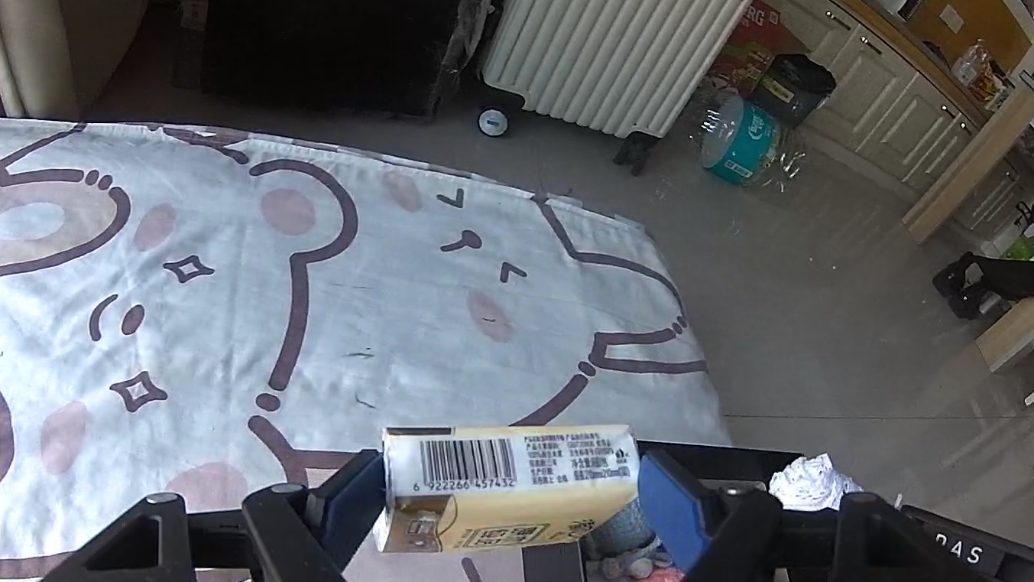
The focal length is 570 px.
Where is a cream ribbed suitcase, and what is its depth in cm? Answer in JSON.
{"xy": [630, 1], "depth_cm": 73.9}
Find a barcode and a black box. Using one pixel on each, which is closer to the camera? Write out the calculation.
Barcode: pixel (468, 463), depth ~ 13.2 cm
Black box: pixel (744, 456), depth ~ 35.3 cm
Compare the depths: 13.2 < 35.3
Answer: barcode
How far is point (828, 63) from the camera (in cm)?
135.0
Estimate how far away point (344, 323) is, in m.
0.37
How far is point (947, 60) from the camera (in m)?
1.83
